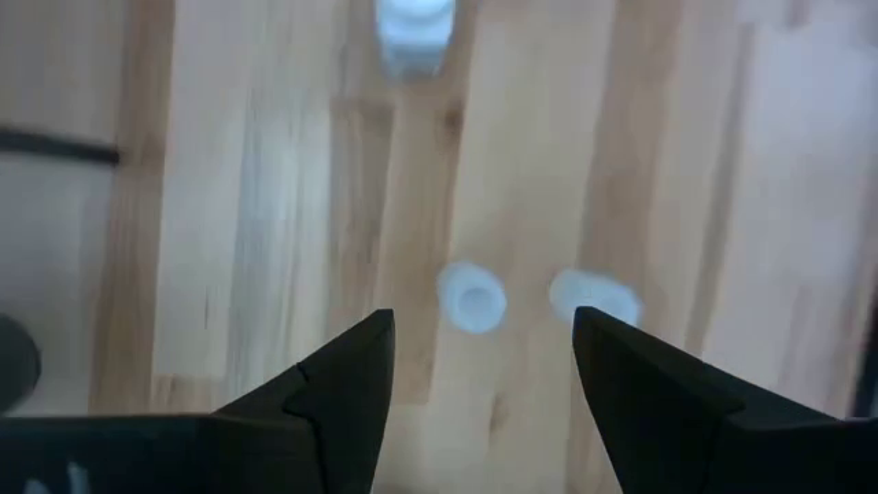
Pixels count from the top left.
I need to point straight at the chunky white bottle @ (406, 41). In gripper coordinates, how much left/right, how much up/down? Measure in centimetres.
Left 3 cm and up 8 cm.
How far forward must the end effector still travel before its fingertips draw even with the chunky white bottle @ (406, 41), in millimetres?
About 140 mm.
